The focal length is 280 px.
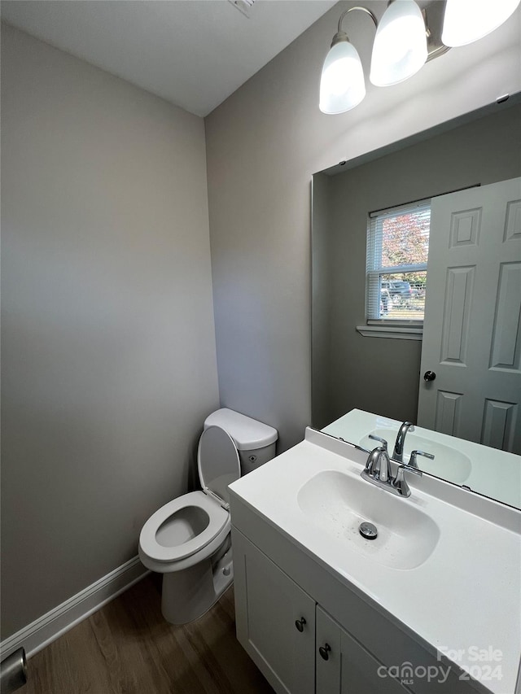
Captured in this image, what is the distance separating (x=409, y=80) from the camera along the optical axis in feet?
2.84

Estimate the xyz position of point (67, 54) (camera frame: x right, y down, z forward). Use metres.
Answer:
(-0.78, -1.19, 1.12)

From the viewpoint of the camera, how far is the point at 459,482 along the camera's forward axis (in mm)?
866

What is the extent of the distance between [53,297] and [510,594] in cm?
169

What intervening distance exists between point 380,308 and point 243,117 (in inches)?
45.8

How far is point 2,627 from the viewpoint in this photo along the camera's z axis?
1.14 metres

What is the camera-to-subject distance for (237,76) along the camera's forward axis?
128cm

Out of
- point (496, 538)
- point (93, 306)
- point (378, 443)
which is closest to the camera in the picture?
point (496, 538)

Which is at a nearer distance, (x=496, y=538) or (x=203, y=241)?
(x=496, y=538)

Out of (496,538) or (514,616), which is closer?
(514,616)

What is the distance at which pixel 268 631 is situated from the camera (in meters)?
0.93

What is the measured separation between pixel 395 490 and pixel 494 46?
1281mm

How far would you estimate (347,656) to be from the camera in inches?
26.8

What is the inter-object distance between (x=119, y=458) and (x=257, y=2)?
6.43 ft

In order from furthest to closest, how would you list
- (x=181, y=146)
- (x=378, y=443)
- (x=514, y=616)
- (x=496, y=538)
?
(x=181, y=146) > (x=378, y=443) > (x=496, y=538) > (x=514, y=616)

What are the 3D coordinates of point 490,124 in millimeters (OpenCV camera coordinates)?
(634, -615, 760)

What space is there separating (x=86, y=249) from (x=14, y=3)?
0.79m

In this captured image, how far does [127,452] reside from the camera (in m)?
1.43

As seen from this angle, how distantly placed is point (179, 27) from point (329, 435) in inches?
67.1

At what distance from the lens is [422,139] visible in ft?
2.85

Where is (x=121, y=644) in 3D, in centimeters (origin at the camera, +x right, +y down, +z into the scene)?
(-62, 133, 123)

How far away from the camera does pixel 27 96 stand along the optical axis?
1.05 metres

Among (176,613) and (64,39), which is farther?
(176,613)
